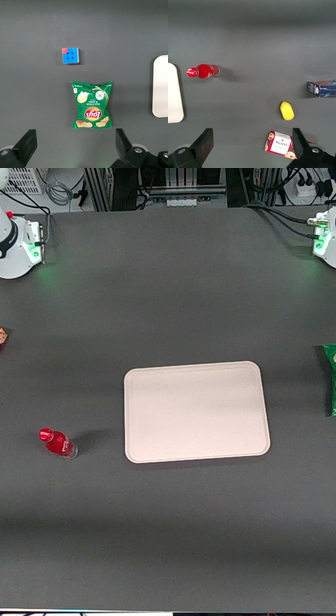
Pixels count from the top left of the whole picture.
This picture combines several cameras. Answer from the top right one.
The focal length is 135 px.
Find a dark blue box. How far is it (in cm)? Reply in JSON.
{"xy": [334, 89], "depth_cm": 44.4}
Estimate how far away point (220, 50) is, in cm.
56.7
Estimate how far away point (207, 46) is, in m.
0.565
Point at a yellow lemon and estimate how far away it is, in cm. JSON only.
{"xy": [287, 110], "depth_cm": 54.3}
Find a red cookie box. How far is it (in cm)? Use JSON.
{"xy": [281, 144], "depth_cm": 56.9}
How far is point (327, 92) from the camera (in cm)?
44.8
